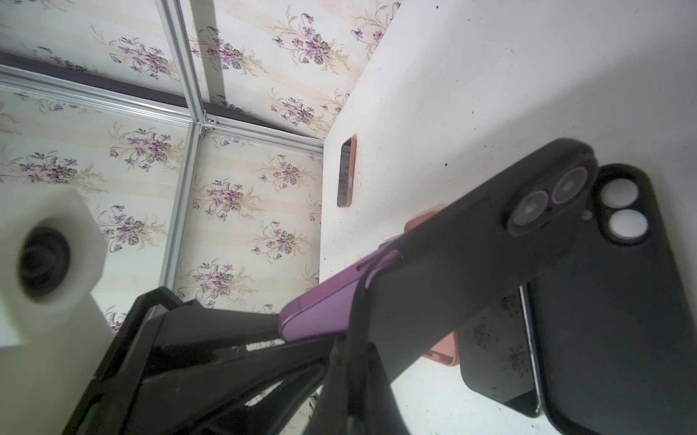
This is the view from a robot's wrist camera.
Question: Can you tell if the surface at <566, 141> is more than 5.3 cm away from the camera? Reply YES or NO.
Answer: YES

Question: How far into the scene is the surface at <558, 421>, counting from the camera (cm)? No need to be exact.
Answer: 16 cm

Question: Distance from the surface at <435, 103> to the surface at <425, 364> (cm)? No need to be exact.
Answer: 30 cm

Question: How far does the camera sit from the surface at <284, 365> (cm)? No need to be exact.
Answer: 10 cm

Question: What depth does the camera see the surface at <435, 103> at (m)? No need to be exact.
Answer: 0.31 m

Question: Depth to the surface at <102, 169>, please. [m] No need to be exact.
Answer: 0.63 m

